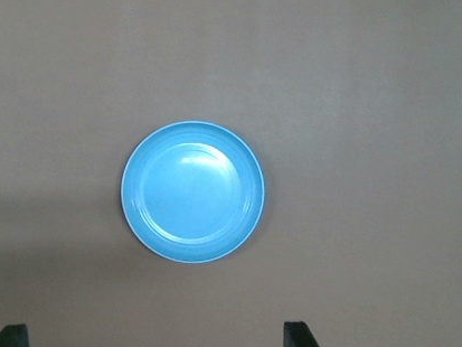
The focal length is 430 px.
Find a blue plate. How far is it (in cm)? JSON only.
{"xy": [191, 180], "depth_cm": 61.5}
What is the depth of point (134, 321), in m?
0.629
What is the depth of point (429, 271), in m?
0.622
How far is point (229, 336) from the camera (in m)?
0.628
